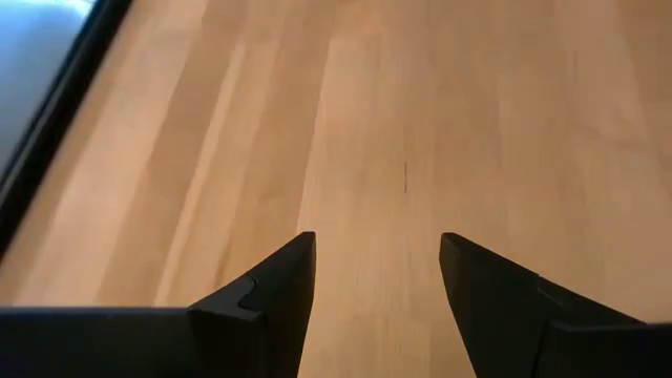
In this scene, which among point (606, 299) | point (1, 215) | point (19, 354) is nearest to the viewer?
point (19, 354)

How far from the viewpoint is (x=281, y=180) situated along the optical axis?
10.07 inches

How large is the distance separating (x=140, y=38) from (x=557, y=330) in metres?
0.424

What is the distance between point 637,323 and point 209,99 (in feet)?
1.024

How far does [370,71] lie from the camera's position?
0.930 ft

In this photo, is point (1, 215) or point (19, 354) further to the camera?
point (1, 215)

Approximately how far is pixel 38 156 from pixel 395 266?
31.8cm

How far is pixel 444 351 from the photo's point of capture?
0.636 ft

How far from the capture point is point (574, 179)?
0.221m

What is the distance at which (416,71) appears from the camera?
276 mm

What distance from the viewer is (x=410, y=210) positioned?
230 mm

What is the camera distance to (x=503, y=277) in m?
0.073

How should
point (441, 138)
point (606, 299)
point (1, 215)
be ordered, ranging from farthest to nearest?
point (1, 215)
point (441, 138)
point (606, 299)

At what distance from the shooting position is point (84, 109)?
0.320 m

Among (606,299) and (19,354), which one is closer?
(19,354)

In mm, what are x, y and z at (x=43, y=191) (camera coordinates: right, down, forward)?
(-253, -1, 288)

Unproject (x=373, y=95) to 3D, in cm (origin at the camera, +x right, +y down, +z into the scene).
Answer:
(2.8, -7.8, 27.3)

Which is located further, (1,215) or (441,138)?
(1,215)

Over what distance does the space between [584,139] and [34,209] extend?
0.430 m

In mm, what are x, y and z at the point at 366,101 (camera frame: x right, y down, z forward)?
(22, -73, 272)

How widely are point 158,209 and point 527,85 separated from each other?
0.979ft

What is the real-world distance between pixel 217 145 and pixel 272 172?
57mm

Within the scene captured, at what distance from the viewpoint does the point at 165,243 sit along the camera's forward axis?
0.821 ft
